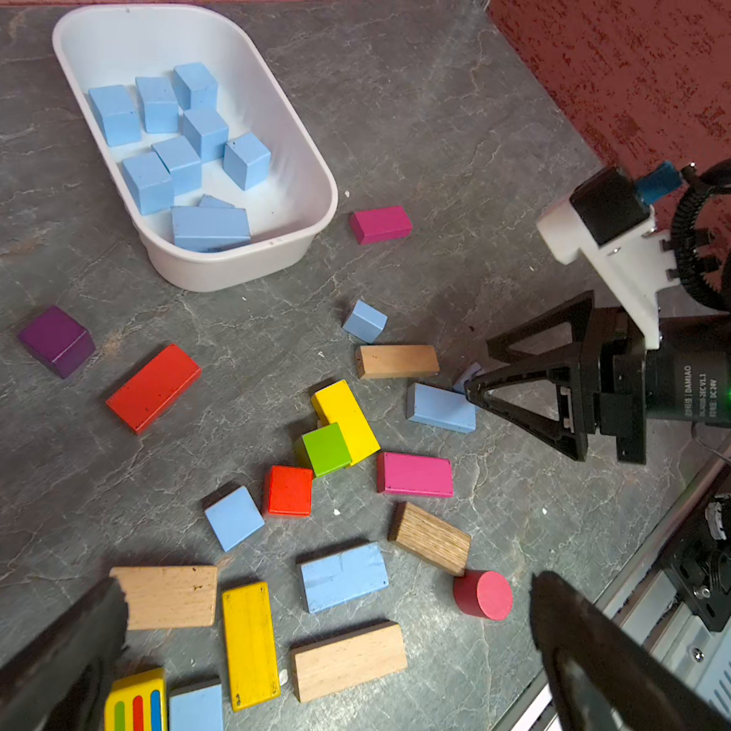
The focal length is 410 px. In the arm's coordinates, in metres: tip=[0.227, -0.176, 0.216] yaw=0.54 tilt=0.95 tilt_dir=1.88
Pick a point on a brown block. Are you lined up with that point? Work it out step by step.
Brown block: at (428, 536)
Going straight down, the gripper lands at: (235, 579)
Offset right in the image ≈ 0.140 m
Offset up in the image ≈ 0.026 m
Image right, in the arm's axes = (cos(yaw), sin(yaw)) = (cos(0.54), sin(0.54)) = (0.858, 0.514)
Image up, in the arm's axes = (-sin(yaw), cos(yaw)) = (-0.514, 0.858)
Move = offset right × image right + offset up × image up = 0.140 × (0.858, 0.514) + 0.026 × (-0.514, 0.858) = (0.107, 0.094) m
New position = tip + move = (0.227, -0.176) + (0.107, 0.094) = (0.334, -0.082) m
Distance to move = √(0.107² + 0.094²) = 0.142 m
Lined up (within 0.02 m)? 0.142 ≥ 0.02, so no
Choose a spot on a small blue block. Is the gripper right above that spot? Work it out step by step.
Small blue block: at (347, 574)
Going straight down, the gripper lands at: (235, 579)
Offset right in the image ≈ 0.075 m
Offset up in the image ≈ 0.002 m
Image right, in the arm's axes = (cos(yaw), sin(yaw)) = (cos(0.54), sin(0.54)) = (0.858, 0.514)
Image up, in the arm's axes = (-sin(yaw), cos(yaw)) = (-0.514, 0.858)
Move = offset right × image right + offset up × image up = 0.075 × (0.858, 0.514) + 0.002 × (-0.514, 0.858) = (0.063, 0.040) m
New position = tip + move = (0.227, -0.176) + (0.063, 0.040) = (0.290, -0.136) m
Distance to move = √(0.063² + 0.040²) = 0.075 m
Lined up (within 0.02 m)? 0.075 ≥ 0.02, so no
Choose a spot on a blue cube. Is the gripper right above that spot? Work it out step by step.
Blue cube: at (144, 171)
Going straight down, the gripper lands at: (235, 579)
Offset right in the image ≈ -0.102 m
Offset up in the image ≈ 0.279 m
Image right, in the arm's axes = (cos(yaw), sin(yaw)) = (cos(0.54), sin(0.54)) = (0.858, 0.514)
Image up, in the arm's axes = (-sin(yaw), cos(yaw)) = (-0.514, 0.858)
Move = offset right × image right + offset up × image up = -0.102 × (0.858, 0.514) + 0.279 × (-0.514, 0.858) = (-0.231, 0.187) m
New position = tip + move = (0.227, -0.176) + (-0.231, 0.187) = (-0.004, 0.011) m
Distance to move = √((-0.231)² + 0.187²) = 0.297 m
Lined up (within 0.02 m)? 0.297 ≥ 0.02, so no
